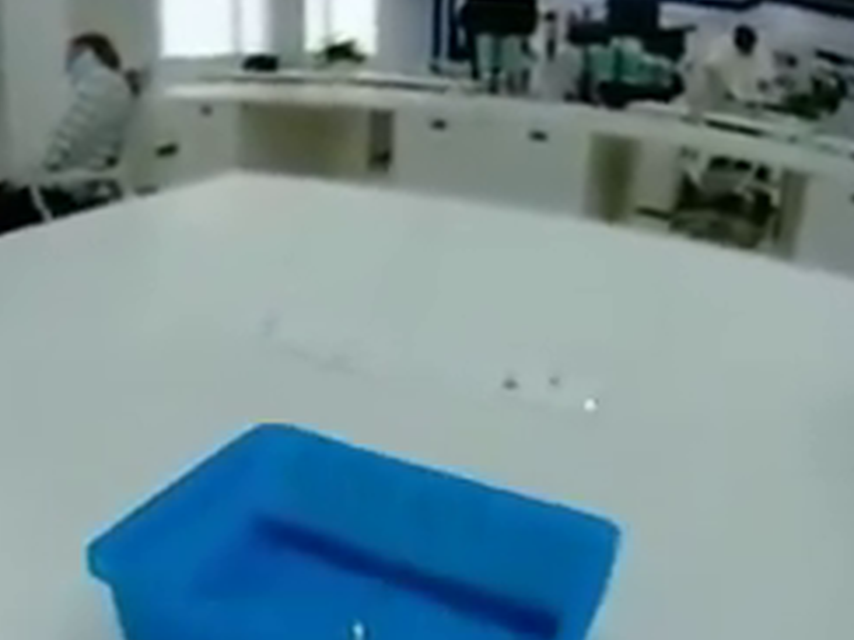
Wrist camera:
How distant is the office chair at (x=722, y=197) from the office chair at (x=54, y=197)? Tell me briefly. Straight line: 341.7cm.
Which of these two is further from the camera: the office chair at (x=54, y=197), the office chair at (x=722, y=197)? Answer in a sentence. The office chair at (x=722, y=197) lies farther out.
